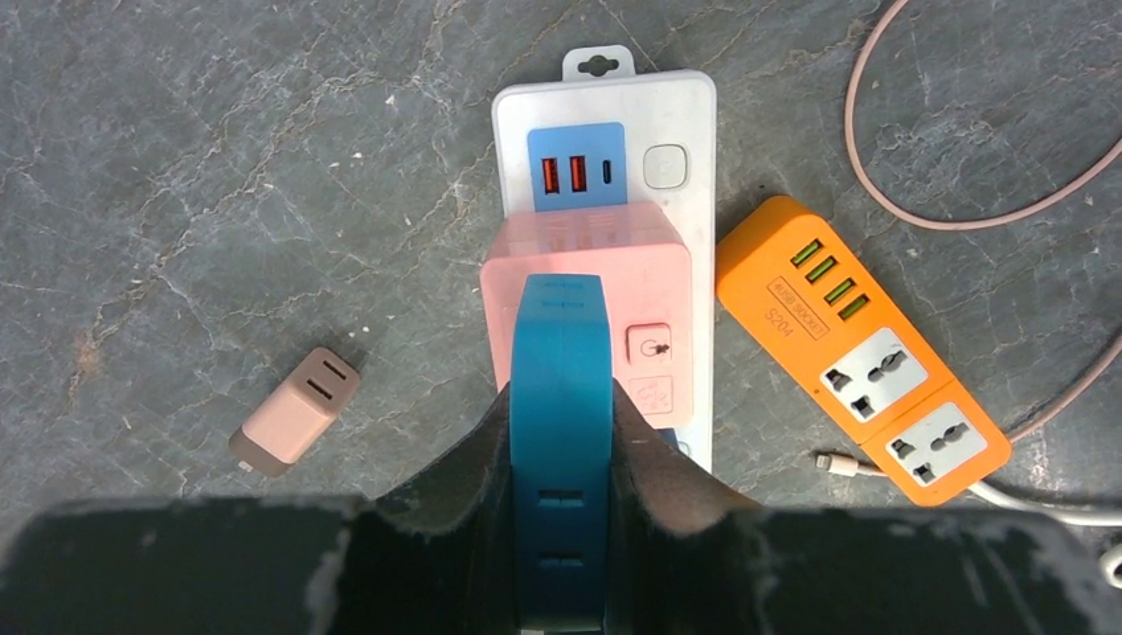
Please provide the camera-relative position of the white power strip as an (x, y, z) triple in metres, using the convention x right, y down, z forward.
(0.039, -0.071, 0.197)

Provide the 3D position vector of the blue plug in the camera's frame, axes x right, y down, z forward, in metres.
(-0.001, 0.002, 0.095)

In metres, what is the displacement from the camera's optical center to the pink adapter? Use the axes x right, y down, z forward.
(0.018, -0.009, 0.158)

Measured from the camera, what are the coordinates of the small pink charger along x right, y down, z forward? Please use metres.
(-0.112, 0.038, 0.232)

